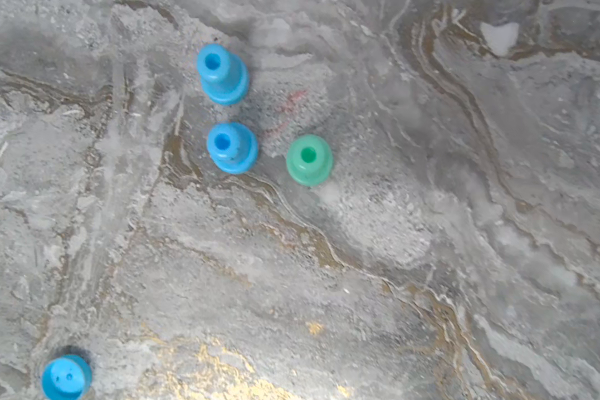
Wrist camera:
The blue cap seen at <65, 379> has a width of 3 centimetres.
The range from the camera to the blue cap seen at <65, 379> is 22 centimetres.
